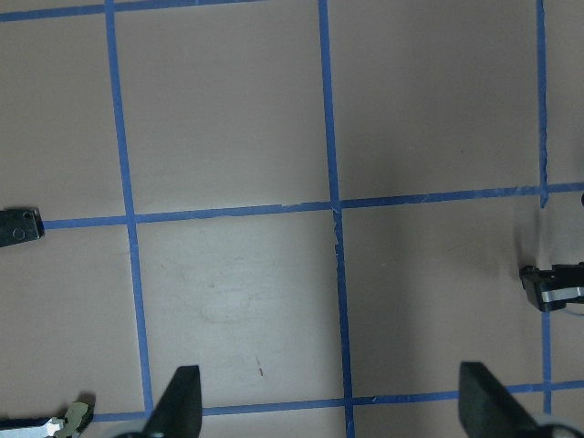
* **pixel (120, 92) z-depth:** 19.0in
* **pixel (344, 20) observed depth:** 18.7in
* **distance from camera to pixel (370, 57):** 18.9in
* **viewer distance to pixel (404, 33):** 18.8in
